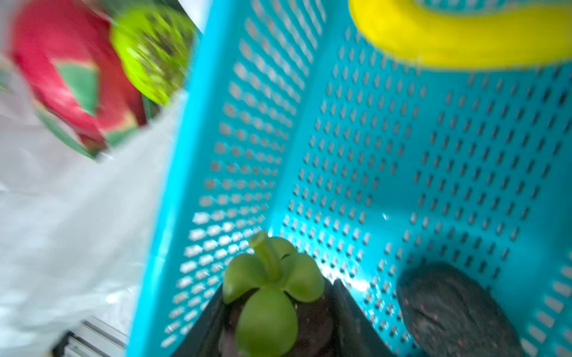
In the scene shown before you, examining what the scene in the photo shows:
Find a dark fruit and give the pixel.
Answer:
(272, 278)

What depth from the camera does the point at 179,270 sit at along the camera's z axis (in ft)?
0.414

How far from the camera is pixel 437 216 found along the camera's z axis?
0.520 feet

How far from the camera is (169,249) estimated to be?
0.114 meters

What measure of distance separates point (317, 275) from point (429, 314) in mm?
97

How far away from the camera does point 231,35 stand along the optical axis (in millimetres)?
100

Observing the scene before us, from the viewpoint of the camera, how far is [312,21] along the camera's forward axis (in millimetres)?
154

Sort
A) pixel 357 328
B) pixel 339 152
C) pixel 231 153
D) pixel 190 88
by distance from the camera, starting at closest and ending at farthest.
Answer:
pixel 357 328 → pixel 190 88 → pixel 231 153 → pixel 339 152

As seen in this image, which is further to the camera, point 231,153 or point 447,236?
point 447,236

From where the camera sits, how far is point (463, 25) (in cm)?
12.8

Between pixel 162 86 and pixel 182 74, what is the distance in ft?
0.064

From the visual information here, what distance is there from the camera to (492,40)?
4.88 inches

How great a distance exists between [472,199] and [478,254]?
3.9 centimetres

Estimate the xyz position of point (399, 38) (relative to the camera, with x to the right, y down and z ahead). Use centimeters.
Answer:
(8.3, -9.2, 14.1)

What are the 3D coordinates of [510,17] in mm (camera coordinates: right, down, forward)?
(137, -90, 119)

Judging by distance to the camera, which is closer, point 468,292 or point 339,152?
point 468,292

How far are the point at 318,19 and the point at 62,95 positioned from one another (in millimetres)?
223

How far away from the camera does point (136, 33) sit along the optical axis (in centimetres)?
15.2

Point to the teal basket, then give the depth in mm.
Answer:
(235, 138), 126 mm
